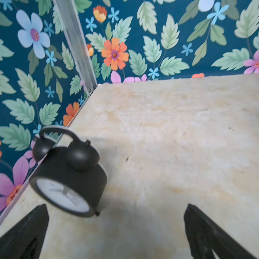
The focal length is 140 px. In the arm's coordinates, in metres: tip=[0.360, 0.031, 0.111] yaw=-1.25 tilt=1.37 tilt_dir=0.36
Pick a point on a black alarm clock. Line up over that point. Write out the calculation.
Black alarm clock: pixel (70, 179)
Spot straight below the gripper: (136, 256)
Error right in the image ≈ -0.055 m
Error up in the image ≈ 0.046 m
Image right, in the arm's axes = (cos(yaw), sin(yaw)) = (cos(-1.25), sin(-1.25)) = (0.315, -0.949)
Image up, in the arm's axes = (-sin(yaw), cos(yaw)) = (0.949, 0.315)
Move = error right × image right + error up × image up = -0.055 × (0.315, -0.949) + 0.046 × (0.949, 0.315) = (0.026, 0.067) m
Goal = tip + move = (0.360, 0.031) + (0.026, 0.067) = (0.386, 0.098) m
Distance to move = √(0.026² + 0.067²) = 0.072 m
Lined up before moving (within 0.02 m)? 0.072 ≥ 0.02, so no
